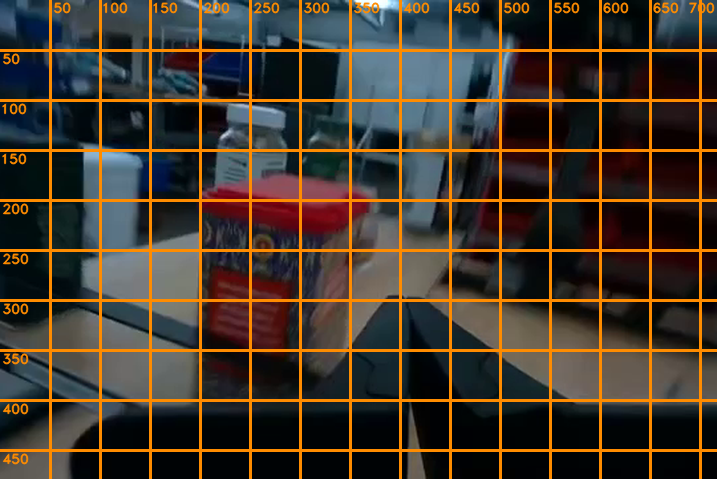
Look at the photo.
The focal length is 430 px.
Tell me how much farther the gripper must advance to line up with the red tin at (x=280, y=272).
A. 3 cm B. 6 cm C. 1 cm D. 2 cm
A.
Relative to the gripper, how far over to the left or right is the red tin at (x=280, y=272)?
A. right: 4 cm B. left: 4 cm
B.
